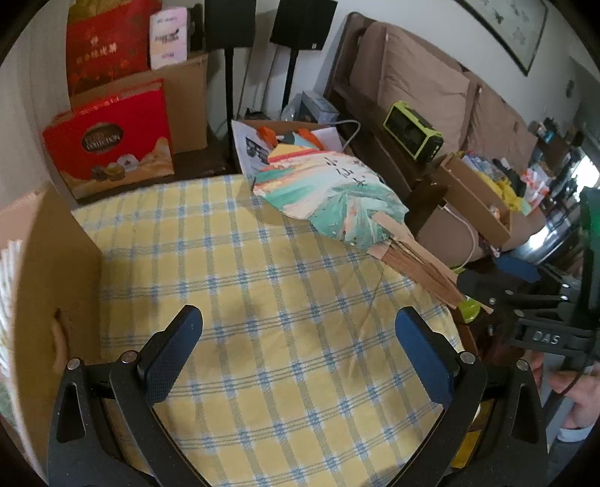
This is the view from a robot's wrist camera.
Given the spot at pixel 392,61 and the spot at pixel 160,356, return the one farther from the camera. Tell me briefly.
I think the spot at pixel 392,61.

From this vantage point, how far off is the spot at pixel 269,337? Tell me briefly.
It's 18.6 centimetres away.

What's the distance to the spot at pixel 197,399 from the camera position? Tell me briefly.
Estimated at 14.1 centimetres.

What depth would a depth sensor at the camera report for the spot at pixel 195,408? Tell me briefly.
The camera is 13.5 centimetres from the spot at pixel 195,408.

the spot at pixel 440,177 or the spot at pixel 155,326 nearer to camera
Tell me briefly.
Closer: the spot at pixel 155,326

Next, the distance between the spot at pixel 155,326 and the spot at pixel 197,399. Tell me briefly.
Best guess: 7.3 centimetres.

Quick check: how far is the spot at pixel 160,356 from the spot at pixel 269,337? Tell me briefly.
My estimate is 13.0 centimetres.

